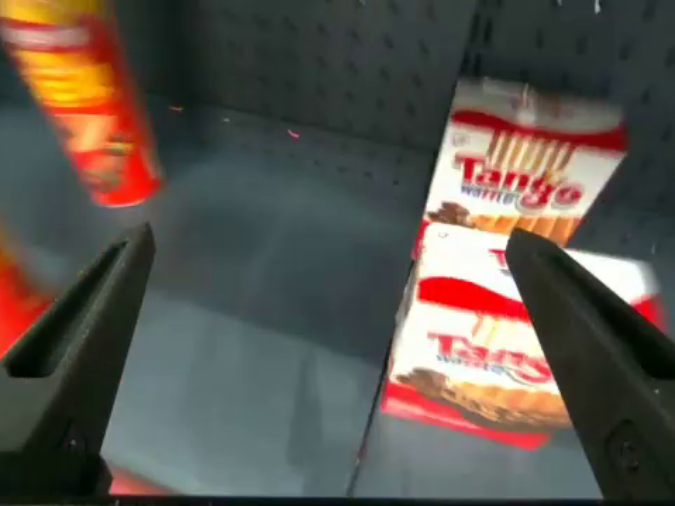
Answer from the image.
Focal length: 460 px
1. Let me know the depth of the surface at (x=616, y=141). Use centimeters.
Around 26.4 centimeters
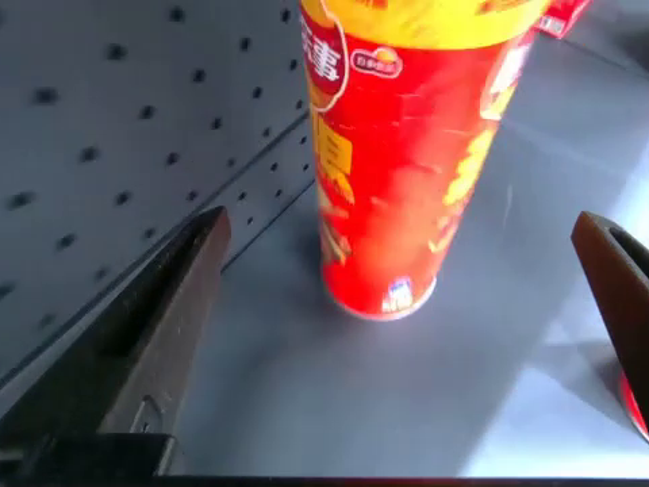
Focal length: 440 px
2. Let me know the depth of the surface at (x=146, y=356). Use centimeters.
Around 8.1 centimeters
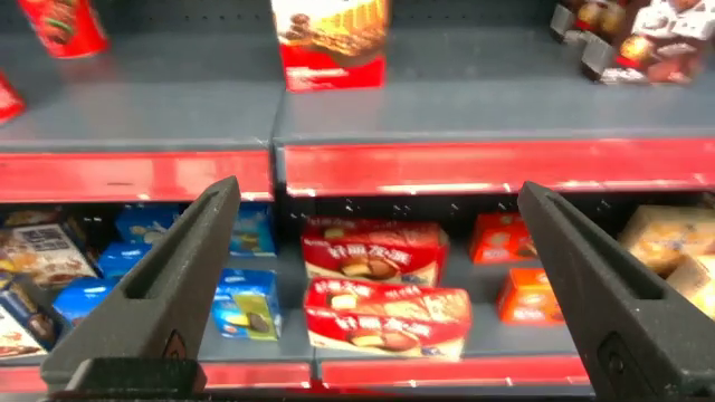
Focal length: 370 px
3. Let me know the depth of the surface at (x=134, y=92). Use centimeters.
Around 35.7 centimeters
